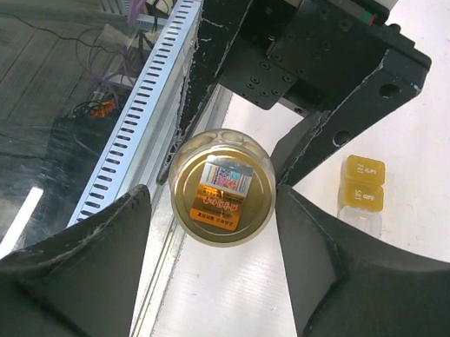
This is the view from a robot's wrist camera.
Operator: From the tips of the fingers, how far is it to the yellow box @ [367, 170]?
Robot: Approx. 26.7 cm.
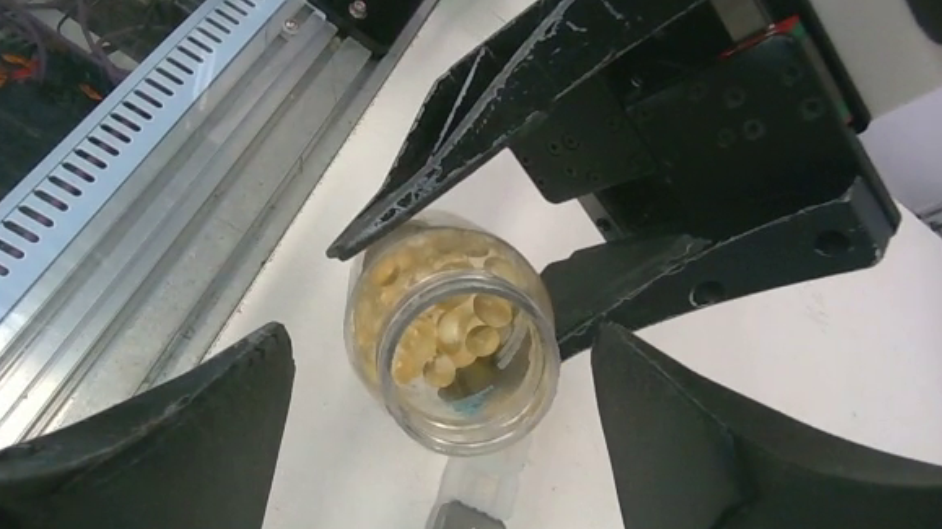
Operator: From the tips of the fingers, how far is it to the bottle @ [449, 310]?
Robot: Approx. 2.8 cm.
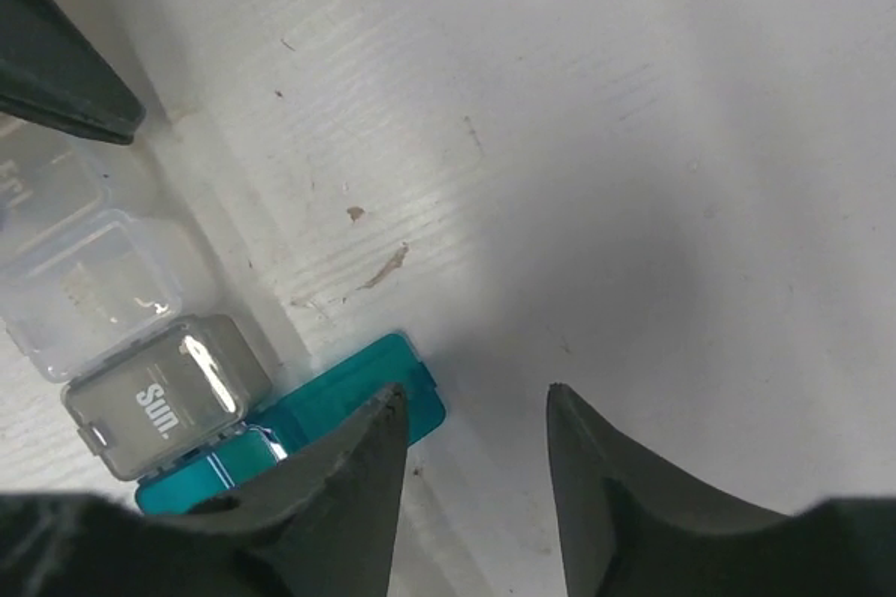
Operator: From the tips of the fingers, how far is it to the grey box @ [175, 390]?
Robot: Approx. 7.3 cm.
